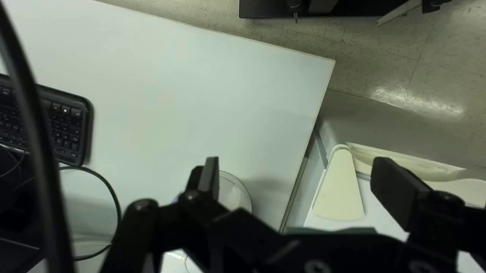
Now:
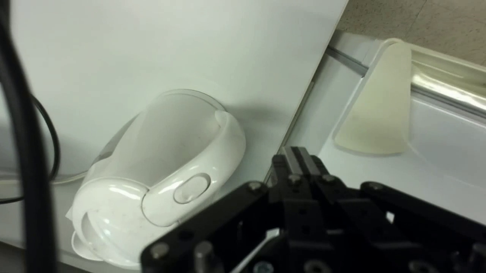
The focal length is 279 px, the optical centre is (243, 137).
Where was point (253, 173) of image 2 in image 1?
hidden
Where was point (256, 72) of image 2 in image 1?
[262, 154]
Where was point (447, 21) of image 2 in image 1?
[441, 76]
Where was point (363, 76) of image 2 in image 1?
[325, 167]
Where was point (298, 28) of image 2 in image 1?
[289, 123]
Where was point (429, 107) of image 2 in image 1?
hidden
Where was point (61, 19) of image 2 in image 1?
[126, 127]
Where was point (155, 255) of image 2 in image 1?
on the gripper
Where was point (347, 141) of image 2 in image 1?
[321, 212]
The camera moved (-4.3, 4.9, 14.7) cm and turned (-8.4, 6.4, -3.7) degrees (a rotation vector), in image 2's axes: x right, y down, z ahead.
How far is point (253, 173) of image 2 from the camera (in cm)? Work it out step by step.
In image 1: hidden, so can't triangulate
Depth by eye ≈ 47.8 cm
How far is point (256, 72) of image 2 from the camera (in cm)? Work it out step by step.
In image 1: (262, 154)
Lens distortion: small
With the camera's turn undone = (262, 154) rotated by (8.4, -6.4, 3.7) degrees = (231, 113)
Disparity in y = 113 − 72 = 41 px
Pixels from centre = 113 − 137 = -24 px
Depth = (focal length × move down − pixels from centre × move ahead) / disparity = (279 × 4.9 − (-24) × 14.7) / 41 = (1367.1 − (-352.8)) / 41 = 1719.9 / 41 = 41.9 cm
